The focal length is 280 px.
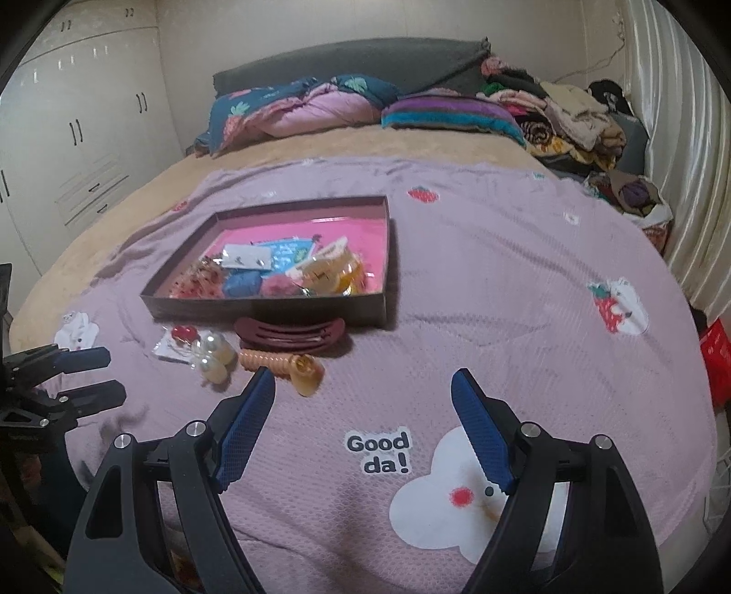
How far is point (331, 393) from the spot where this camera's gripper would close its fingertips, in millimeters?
99

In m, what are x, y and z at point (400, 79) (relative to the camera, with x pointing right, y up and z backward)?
(0.257, 1.536, -1.492)

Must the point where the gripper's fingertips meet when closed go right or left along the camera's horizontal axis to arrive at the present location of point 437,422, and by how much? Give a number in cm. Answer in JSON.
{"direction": "right", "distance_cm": 5.3}

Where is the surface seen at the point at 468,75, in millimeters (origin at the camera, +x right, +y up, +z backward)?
(731, 1566, -1377)

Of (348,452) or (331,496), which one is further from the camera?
(348,452)

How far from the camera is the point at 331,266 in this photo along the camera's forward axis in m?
0.271

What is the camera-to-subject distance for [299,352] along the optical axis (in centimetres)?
24.3

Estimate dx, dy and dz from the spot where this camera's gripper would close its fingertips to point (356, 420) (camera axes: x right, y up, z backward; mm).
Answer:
(-7, -54, -69)

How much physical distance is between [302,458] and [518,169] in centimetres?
74.1

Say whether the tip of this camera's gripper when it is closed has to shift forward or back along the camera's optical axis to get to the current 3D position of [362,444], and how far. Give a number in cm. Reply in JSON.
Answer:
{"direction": "forward", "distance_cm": 5.4}

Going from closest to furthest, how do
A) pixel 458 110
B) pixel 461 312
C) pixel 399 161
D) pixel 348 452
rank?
pixel 348 452
pixel 461 312
pixel 399 161
pixel 458 110

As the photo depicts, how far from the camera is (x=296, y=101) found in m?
1.094

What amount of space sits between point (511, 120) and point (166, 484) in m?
1.471

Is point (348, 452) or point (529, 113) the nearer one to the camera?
point (348, 452)

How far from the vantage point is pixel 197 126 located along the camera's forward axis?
6.644 ft

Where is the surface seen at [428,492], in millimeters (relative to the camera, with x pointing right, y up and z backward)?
(44, -130, -153)

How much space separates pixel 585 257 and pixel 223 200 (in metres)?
0.691

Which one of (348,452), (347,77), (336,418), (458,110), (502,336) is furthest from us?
(347,77)

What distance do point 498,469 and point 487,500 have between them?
0.393 feet

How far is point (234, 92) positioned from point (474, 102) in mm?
1880

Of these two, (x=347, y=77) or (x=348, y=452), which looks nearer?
(x=348, y=452)

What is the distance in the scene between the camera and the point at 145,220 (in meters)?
0.629

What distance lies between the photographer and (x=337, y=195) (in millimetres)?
489

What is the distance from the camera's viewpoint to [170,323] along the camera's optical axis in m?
0.284

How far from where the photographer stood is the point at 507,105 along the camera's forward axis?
1.111 m

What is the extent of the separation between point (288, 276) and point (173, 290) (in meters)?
0.181

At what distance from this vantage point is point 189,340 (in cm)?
25.1
